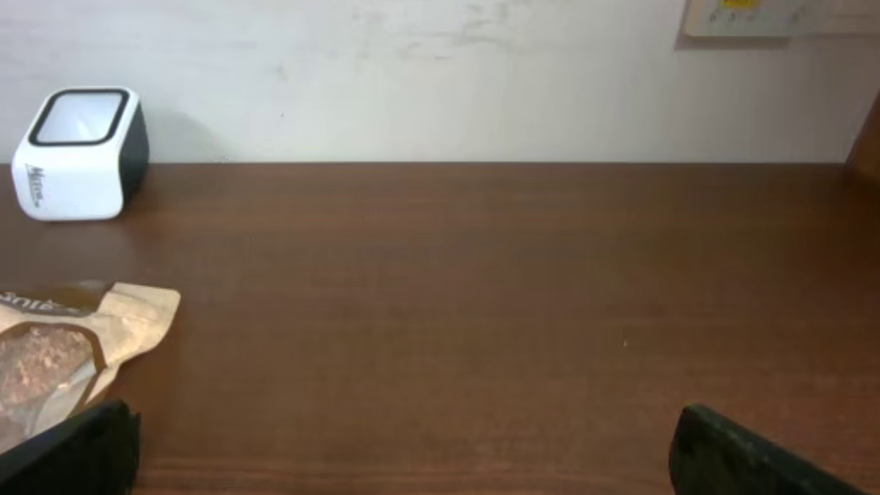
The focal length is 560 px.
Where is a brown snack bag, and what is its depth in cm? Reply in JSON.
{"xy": [4, 354], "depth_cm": 29.9}
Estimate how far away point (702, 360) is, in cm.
36.2
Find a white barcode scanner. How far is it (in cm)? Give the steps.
Location: (81, 157)
Edges: (16, 153), (148, 153)
Span in pixels = 148 − 16 = 132 px
True span ≈ 11.6 cm
Distance = focal length × true span ÷ span in pixels = 560 × 11.6 ÷ 132 = 49.2 cm
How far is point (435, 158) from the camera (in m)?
0.651
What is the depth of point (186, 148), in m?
0.627
